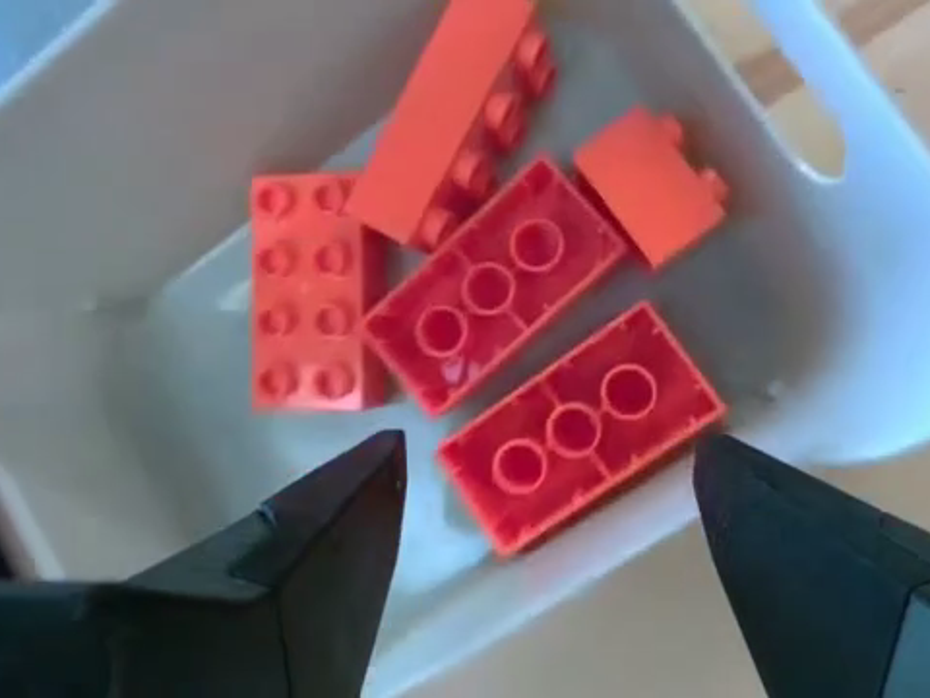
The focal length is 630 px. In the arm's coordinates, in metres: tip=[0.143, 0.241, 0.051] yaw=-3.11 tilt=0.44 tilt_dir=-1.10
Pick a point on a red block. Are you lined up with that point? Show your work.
Red block: pixel (622, 400)
Spot straight below the gripper: (583, 442)
Offset right in the image ≈ 0.009 m
Offset up in the image ≈ 0.010 m
Image right, in the arm's axes = (cos(yaw), sin(yaw)) = (cos(-3.11), sin(-3.11)) = (-1.000, -0.032)
Image up, in the arm's axes = (-sin(yaw), cos(yaw)) = (0.032, -1.000)
Move = offset right × image right + offset up × image up = 0.009 × (-1.000, -0.032) + 0.010 × (0.032, -1.000) = (-0.009, -0.010) m
Goal = tip + move = (0.143, 0.241) + (-0.009, -0.010) = (0.134, 0.231) m
Distance to move = √((-0.009)² + (-0.010)²) = 0.013 m
Lined up (within 0.02 m)? 0.013 < 0.02, so yes
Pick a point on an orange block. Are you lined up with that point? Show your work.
Orange block: pixel (316, 272)
Spot straight below the gripper: (583, 442)
Offset right in the image ≈ -0.071 m
Offset up in the image ≈ 0.044 m
Image right, in the arm's axes = (cos(yaw), sin(yaw)) = (cos(-3.11), sin(-3.11)) = (-1.000, -0.032)
Image up, in the arm's axes = (-sin(yaw), cos(yaw)) = (0.032, -1.000)
Move = offset right × image right + offset up × image up = -0.071 × (-1.000, -0.032) + 0.044 × (0.032, -1.000) = (0.072, -0.042) m
Goal = tip + move = (0.143, 0.241) + (0.072, -0.042) = (0.215, 0.199) m
Distance to move = √(0.072² + (-0.042)²) = 0.083 m
Lined up (within 0.02 m)? 0.083 ≥ 0.02, so no
